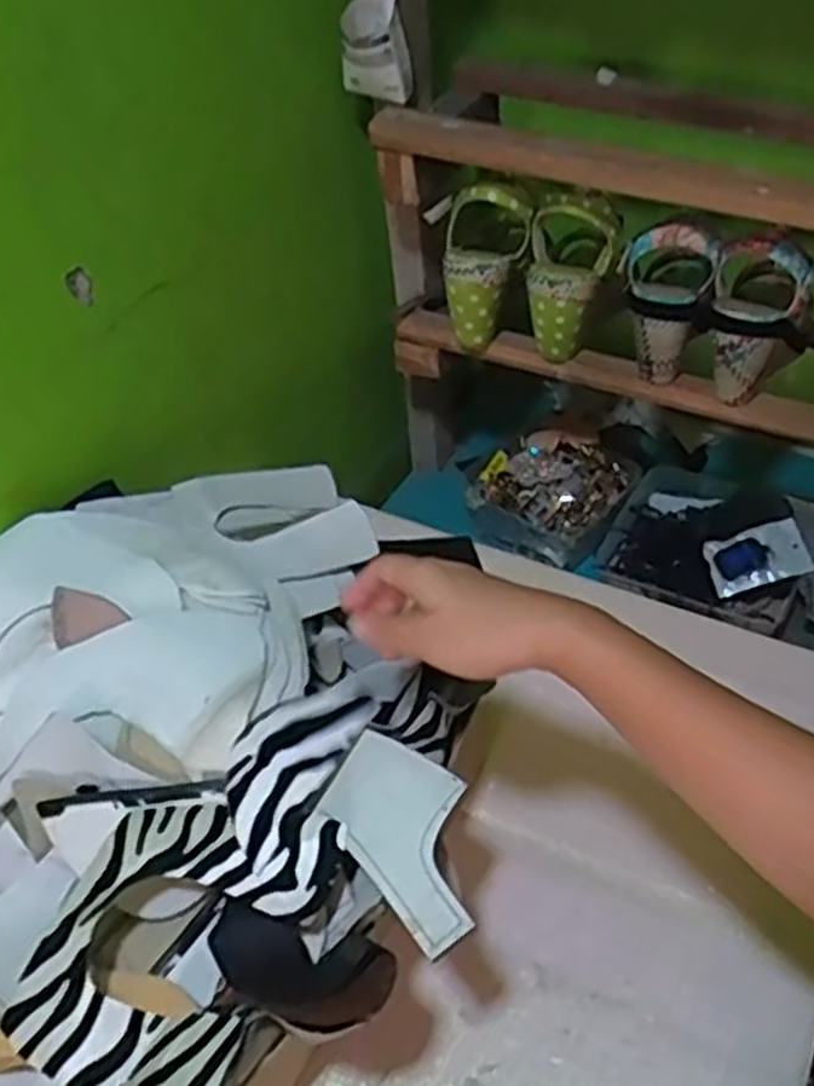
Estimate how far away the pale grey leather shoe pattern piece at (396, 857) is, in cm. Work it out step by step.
Opposite edges: (347, 756), (474, 926)
Physical span parallel to the image plane ≈ 11.0 cm
Span in the image = √((474 - 347)² + (926 - 756)²) = 212 px
Focal length ≈ 910 px
Distance from the camera = focal length × physical span / span in the image = 910 × 11.0 / 212 = 47.2 cm
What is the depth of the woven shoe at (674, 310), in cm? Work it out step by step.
Opposite edges: (684, 220), (648, 382)
Physical span parallel to the image plane ≈ 14.7 cm
Span in the image = √((684 - 648)² + (382 - 220)²) = 166 px
Distance from the camera = focal length × physical span / span in the image = 910 × 14.7 / 166 = 80.6 cm
